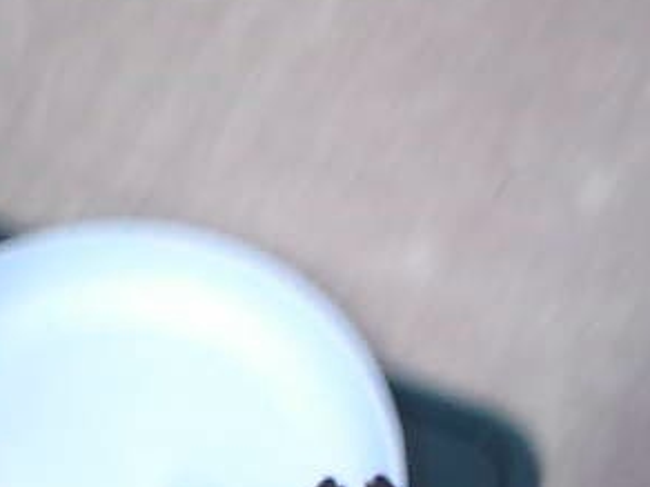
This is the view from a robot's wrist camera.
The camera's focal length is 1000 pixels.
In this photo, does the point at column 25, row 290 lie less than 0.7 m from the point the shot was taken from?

yes

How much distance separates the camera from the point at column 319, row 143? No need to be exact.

about 0.45 m

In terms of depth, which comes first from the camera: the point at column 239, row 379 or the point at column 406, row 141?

the point at column 239, row 379

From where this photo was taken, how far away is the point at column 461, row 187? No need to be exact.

about 0.44 m

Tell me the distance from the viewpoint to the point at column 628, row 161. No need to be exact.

about 0.46 m

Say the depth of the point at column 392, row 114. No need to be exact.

about 0.47 m

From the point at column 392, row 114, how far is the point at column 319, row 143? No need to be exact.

about 0.04 m

